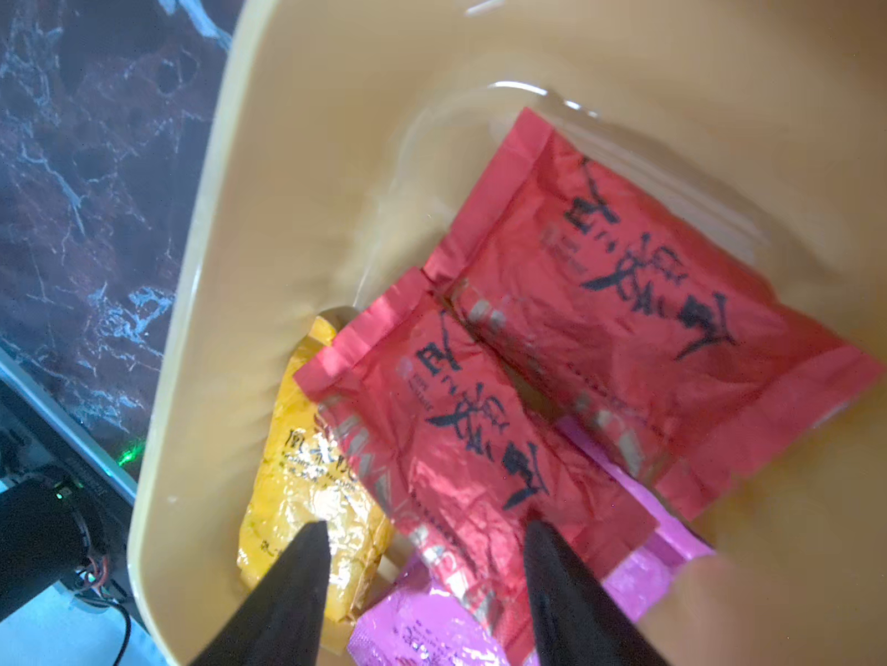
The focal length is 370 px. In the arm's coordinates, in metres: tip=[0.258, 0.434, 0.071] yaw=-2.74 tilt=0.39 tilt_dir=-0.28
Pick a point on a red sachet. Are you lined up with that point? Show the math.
Red sachet: at (465, 465)
Where the gripper would land: (436, 519)
Error right in the image: about 0.008 m
Error up in the image: about 0.015 m
Image right, in the arm's axes = (cos(yaw), sin(yaw)) = (cos(-2.74), sin(-2.74)) = (-0.920, -0.391)
Image up, in the arm's axes = (-sin(yaw), cos(yaw)) = (0.391, -0.920)
Move = error right * image right + error up * image up = 0.008 * (-0.920, -0.391) + 0.015 * (0.391, -0.920) = (-0.001, -0.017) m
Target = tip + move = (0.258, 0.434) + (-0.001, -0.017) = (0.257, 0.417) m
Distance to move = sqrt((-0.001)^2 + (-0.017)^2) = 0.017 m
Lined up (within 0.02 m)? 0.017 < 0.02, so yes
